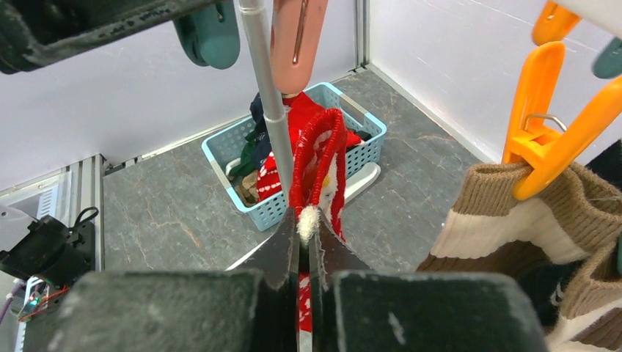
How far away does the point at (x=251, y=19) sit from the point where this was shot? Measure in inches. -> About 10.3 inches
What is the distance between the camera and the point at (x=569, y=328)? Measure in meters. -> About 0.137 meters
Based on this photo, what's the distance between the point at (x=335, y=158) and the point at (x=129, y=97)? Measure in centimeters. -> About 72.0 centimeters
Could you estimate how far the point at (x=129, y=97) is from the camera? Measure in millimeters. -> About 702 millimeters
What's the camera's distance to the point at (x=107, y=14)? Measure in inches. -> About 3.0 inches
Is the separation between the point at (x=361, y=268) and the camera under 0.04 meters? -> No
